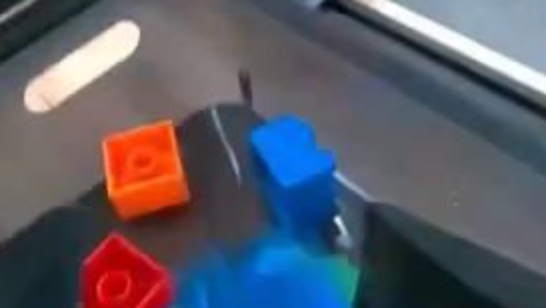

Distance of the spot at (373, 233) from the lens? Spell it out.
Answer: Eleven centimetres
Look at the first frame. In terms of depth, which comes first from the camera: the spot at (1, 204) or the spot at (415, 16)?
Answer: The spot at (1, 204)
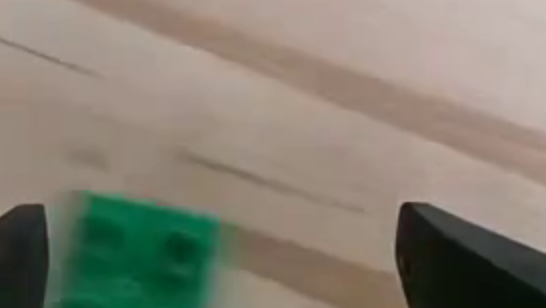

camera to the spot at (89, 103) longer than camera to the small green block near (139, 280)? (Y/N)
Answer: Y
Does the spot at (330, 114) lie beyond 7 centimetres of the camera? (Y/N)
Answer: Y
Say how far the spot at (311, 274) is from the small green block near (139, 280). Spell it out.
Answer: Four centimetres
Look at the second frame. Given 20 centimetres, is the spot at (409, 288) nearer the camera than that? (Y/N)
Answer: Y
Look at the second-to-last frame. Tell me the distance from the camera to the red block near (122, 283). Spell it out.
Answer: Twenty-three centimetres
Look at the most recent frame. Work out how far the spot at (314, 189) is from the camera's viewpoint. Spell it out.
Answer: Fifteen centimetres
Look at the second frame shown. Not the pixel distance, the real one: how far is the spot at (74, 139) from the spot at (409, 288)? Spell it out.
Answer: Eight centimetres
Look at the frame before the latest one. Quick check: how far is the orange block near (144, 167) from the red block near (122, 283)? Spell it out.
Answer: Five centimetres
